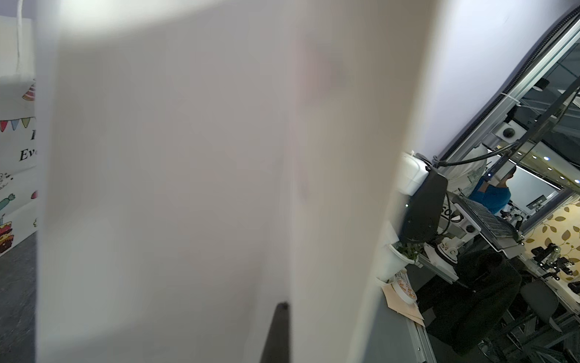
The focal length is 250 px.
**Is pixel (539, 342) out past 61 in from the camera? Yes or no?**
yes

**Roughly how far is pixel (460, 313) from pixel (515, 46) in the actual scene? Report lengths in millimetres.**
Roughly 1721 mm.

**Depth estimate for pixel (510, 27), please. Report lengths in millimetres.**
Somewhere near 571 mm.

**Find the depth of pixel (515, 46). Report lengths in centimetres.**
Close to 58.3 cm.

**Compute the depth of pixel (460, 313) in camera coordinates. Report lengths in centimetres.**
Estimated at 171.5 cm.

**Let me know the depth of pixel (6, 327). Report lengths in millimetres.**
323 mm from the camera.

